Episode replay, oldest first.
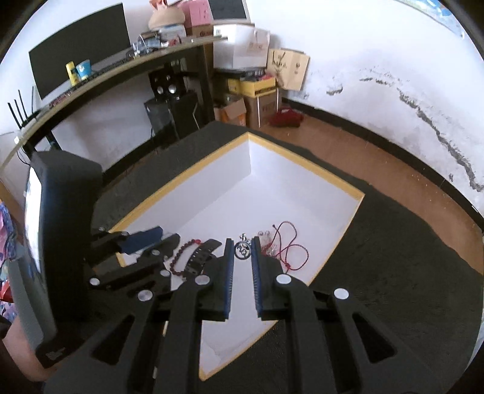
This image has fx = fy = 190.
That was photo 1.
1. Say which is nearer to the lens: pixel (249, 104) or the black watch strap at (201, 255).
the black watch strap at (201, 255)
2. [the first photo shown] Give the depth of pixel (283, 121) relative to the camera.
around 1.361 m
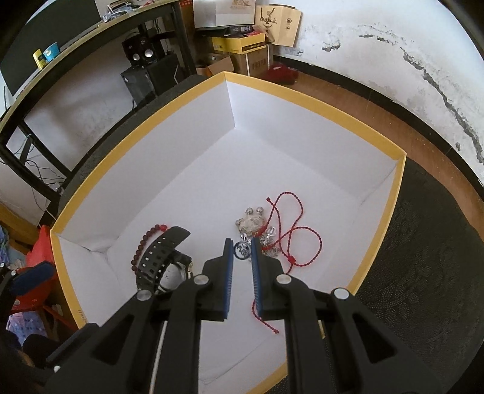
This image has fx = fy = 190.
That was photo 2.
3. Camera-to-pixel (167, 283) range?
around 0.181 m
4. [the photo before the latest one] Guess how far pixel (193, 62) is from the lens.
around 1.084 m
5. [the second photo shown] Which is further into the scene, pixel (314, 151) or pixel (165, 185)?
pixel (165, 185)
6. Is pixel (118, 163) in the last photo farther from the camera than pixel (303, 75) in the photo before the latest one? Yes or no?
no
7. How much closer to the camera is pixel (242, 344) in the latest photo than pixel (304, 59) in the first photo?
0.937 m
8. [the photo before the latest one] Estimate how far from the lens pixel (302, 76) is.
around 1.205 m
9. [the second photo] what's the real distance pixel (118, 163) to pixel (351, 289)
around 0.244 m
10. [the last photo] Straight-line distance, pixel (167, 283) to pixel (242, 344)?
around 0.109 m
